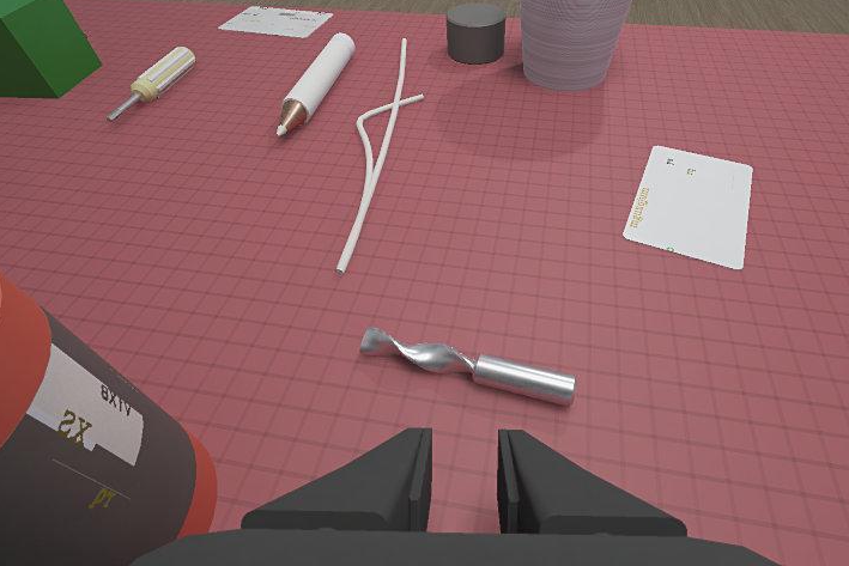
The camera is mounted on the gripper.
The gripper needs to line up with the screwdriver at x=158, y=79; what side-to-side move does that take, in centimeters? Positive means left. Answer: 21.3
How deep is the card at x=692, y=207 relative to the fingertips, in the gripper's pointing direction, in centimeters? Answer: 13.1
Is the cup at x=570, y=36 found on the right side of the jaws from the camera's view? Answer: Yes.
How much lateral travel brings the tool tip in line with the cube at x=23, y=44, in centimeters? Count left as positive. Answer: 28.9
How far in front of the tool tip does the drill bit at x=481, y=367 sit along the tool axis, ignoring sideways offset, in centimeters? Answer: 5.4
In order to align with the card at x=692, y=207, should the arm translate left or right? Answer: right
